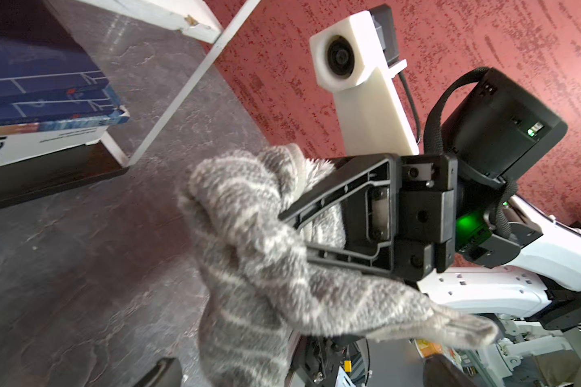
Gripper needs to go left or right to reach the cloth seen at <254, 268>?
I'm going with left.

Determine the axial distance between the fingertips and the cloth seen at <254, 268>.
0.016 m or so.

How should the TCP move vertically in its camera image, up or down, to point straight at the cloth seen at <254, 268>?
Up, in the camera frame.

